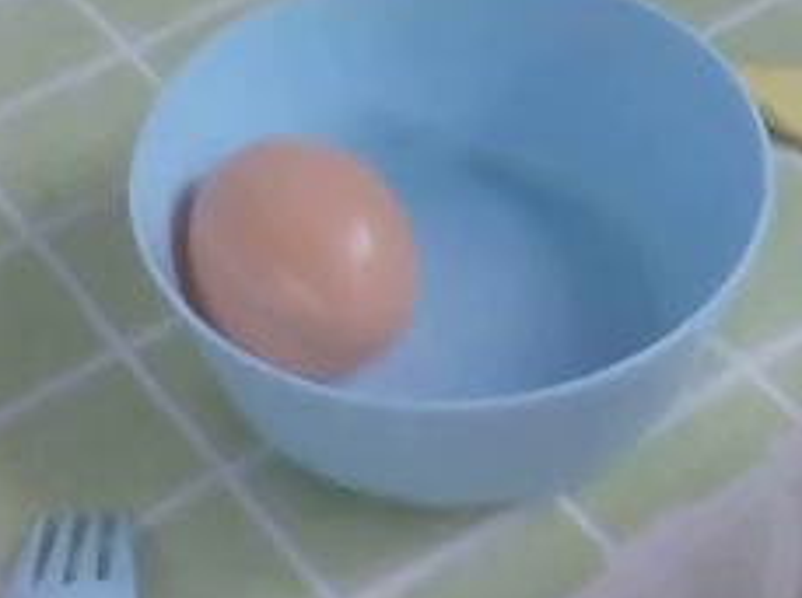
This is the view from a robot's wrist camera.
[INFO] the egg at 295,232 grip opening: 4.9 cm
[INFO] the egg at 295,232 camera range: 41.3 cm
